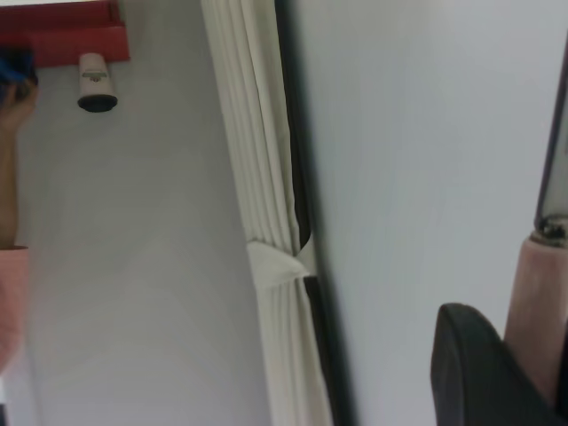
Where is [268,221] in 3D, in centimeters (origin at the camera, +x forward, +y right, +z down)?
(111.7, -4.4, 0.4)

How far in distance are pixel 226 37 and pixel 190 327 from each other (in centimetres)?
67.8

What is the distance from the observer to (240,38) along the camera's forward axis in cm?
100.3

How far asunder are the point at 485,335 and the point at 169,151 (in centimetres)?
124.9

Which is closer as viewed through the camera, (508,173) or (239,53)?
(508,173)

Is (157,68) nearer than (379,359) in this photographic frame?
No

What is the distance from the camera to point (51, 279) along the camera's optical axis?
1.24 m

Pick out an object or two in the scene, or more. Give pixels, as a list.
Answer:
- pink spoon [537, 311]

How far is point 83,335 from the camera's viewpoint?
126.0 cm

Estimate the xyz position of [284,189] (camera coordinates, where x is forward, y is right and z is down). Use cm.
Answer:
(108.2, -1.1, -6.0)

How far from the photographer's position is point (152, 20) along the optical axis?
50.35 inches

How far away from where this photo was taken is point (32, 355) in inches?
48.52

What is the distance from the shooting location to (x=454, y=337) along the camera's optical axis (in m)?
0.11

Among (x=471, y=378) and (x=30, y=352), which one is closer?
(x=471, y=378)

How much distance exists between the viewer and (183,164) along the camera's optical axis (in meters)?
1.30

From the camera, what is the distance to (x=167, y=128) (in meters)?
1.29

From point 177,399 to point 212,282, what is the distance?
0.29 m

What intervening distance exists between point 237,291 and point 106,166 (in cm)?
42.9
